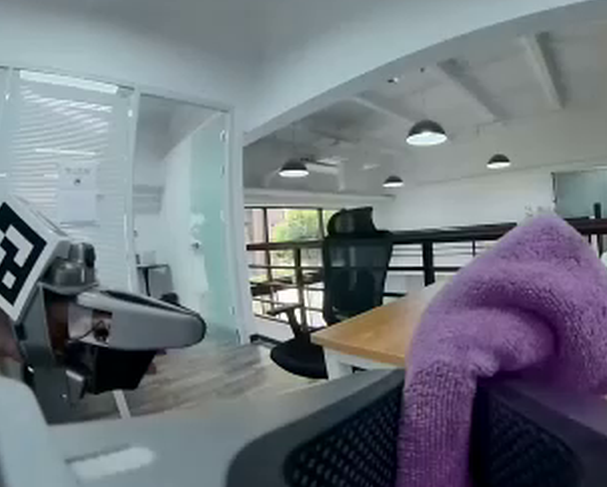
[request] Tell me which of point (543,21) and the purple cloth at (503,335) is more distant from the lens. Return JSON.
[reply] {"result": "point (543,21)"}
[request] How far from the camera would you say point (211,169) is (metres)? Return JSON.
[reply] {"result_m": 3.508}
[request] Range to point (417,19) (metres)? Return JSON.
[reply] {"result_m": 1.618}
